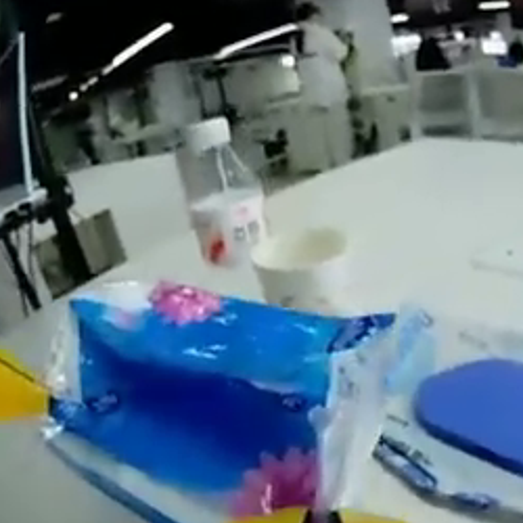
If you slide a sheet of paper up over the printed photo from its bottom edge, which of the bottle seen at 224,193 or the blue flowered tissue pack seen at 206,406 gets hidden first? the blue flowered tissue pack
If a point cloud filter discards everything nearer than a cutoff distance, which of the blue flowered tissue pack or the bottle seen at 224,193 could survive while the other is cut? the bottle
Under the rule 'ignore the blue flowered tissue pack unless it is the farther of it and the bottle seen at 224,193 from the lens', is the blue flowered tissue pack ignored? yes
